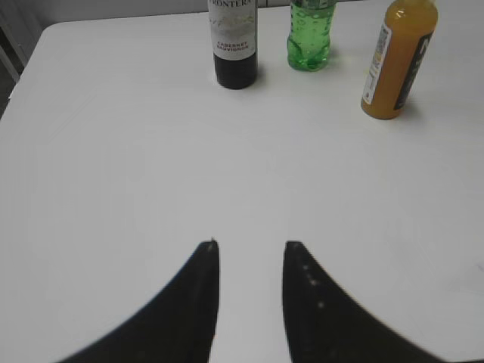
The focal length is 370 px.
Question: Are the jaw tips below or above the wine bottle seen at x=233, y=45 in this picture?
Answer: Below.

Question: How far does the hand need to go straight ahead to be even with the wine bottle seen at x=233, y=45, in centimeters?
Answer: About 41.9 centimeters.

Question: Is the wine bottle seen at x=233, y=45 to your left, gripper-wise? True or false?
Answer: true

